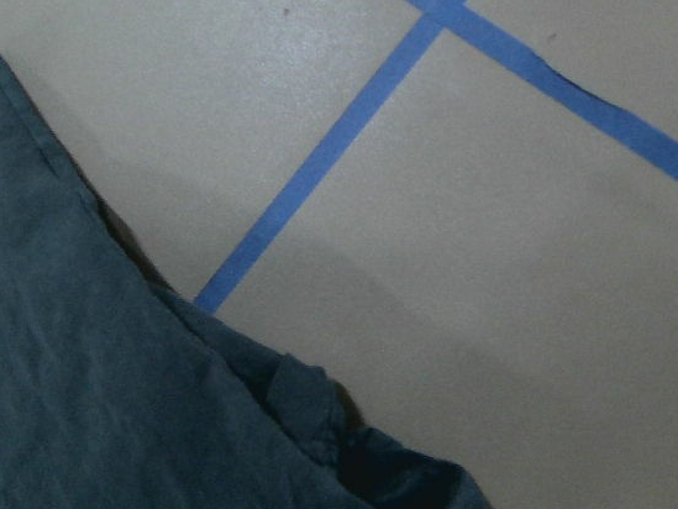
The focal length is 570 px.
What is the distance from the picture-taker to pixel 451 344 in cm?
18.9

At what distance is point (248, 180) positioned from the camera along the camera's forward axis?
221mm

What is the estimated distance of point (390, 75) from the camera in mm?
210

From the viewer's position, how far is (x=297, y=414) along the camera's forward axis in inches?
7.57

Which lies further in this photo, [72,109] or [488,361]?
[72,109]

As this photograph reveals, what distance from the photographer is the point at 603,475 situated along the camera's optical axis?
0.17 m

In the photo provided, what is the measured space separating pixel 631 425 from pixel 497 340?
4.6 cm

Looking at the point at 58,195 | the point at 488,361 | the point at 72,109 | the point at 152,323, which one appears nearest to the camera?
the point at 488,361

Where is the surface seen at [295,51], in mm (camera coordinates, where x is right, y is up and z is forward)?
(-17, 79, 223)

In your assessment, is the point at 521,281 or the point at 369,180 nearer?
the point at 521,281

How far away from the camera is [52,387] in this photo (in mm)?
212

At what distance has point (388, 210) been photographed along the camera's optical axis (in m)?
0.20

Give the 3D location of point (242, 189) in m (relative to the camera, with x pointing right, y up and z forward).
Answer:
(-0.037, 0.025, 0.221)

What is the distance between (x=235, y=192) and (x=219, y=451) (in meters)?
0.10

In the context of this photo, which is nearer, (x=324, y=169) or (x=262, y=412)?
(x=262, y=412)

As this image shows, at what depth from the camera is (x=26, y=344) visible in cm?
21.8

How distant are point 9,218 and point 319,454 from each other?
0.16 m

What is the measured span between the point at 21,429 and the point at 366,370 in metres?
0.14

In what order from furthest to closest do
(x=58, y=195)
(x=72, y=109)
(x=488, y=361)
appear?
1. (x=72, y=109)
2. (x=58, y=195)
3. (x=488, y=361)

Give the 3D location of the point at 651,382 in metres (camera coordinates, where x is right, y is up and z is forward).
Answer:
(0.093, -0.038, 0.171)

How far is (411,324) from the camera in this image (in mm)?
194

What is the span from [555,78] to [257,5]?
0.12 meters

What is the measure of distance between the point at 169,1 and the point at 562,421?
0.735 feet
